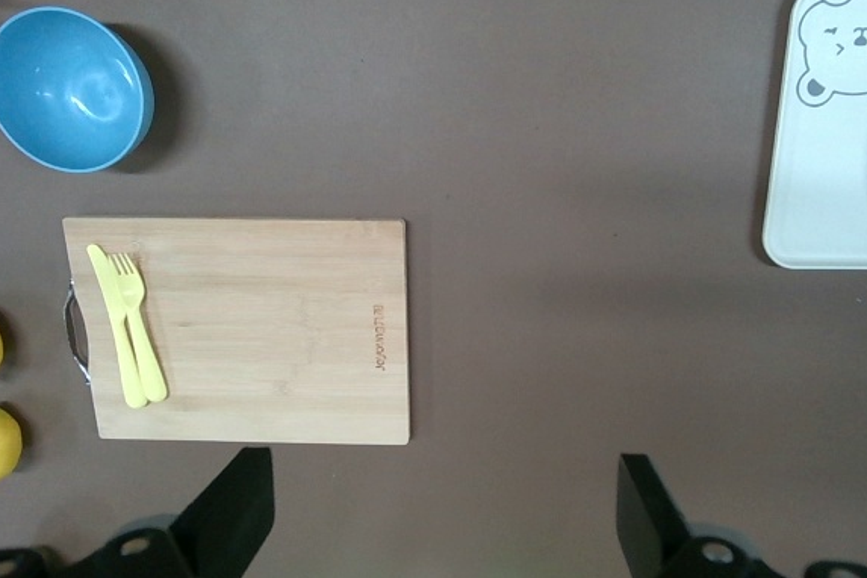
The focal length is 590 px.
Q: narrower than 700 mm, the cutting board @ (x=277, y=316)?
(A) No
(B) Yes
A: (B)
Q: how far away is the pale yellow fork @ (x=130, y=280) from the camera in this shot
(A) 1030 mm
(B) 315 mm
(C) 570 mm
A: (C)
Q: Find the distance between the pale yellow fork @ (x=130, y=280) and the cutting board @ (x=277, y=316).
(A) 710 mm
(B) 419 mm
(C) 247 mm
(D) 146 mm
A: (D)
